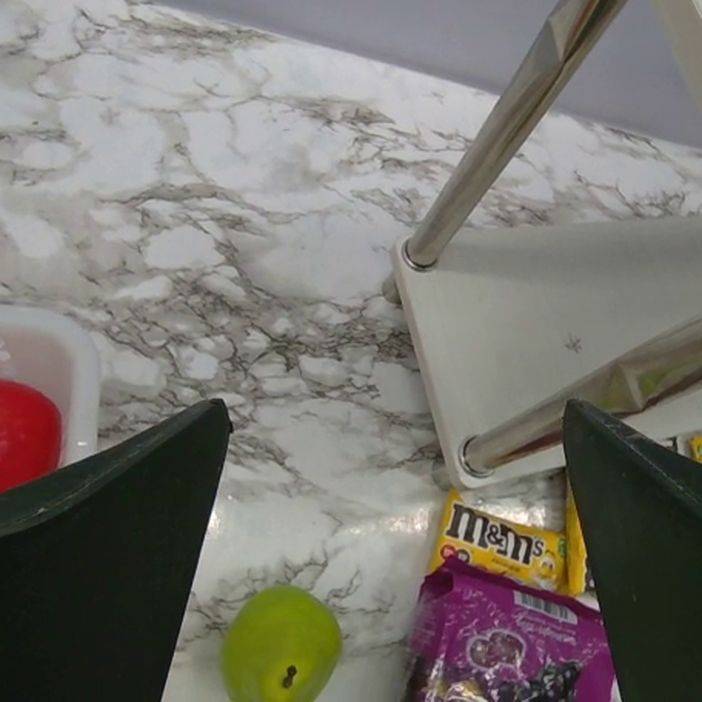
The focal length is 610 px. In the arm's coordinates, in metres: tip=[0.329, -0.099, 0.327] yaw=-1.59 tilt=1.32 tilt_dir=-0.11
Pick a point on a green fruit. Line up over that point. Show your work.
Green fruit: at (282, 644)
Where the gripper would land: (258, 541)
Offset right in the picture ≈ 0.012 m
Offset up in the picture ≈ -0.061 m
Picture right, in the arm's axes = (cos(yaw), sin(yaw)) = (cos(-1.59), sin(-1.59)) = (-0.019, -1.000)
Picture up, in the arm's axes = (-sin(yaw), cos(yaw)) = (1.000, -0.019)
Move = offset right × picture right + offset up × picture up = 0.012 × (-0.019, -1.000) + (-0.061) × (1.000, -0.019) = (-0.061, -0.011) m
Target = tip + move = (0.329, -0.099) + (-0.061, -0.011) = (0.268, -0.110) m
Distance to move = √((-0.061)² + (-0.011)²) = 0.062 m
Lined up already (within 0.02 m)? 0.062 ≥ 0.02, so no
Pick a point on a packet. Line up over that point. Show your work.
Packet: at (525, 554)
Where the gripper would land: (258, 541)
Offset right in the picture ≈ 0.196 m
Offset up in the picture ≈ -0.005 m
Picture right, in the arm's axes = (cos(yaw), sin(yaw)) = (cos(-1.59), sin(-1.59)) = (-0.019, -1.000)
Picture up, in the arm's axes = (-sin(yaw), cos(yaw)) = (1.000, -0.019)
Move = offset right × picture right + offset up × picture up = 0.196 × (-0.019, -1.000) + (-0.005) × (1.000, -0.019) = (-0.009, -0.196) m
Target = tip + move = (0.329, -0.099) + (-0.009, -0.196) = (0.320, -0.295) m
Distance to move = √((-0.009)² + (-0.196)²) = 0.196 m
Lined up already (within 0.02 m)? 0.196 ≥ 0.02, so no
